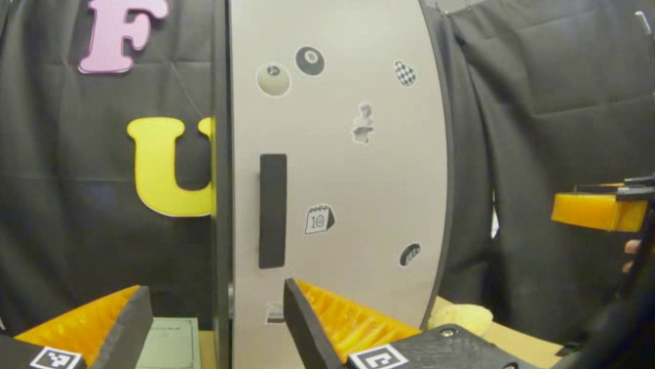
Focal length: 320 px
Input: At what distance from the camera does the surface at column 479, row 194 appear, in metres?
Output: 1.296m
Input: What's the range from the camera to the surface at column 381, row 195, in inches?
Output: 20.0in
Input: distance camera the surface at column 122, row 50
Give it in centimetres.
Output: 73.7cm
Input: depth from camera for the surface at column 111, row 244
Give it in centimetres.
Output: 72.3cm
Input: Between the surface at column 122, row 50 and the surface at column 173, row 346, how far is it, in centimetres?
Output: 99.9cm
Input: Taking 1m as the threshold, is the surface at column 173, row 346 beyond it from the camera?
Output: no
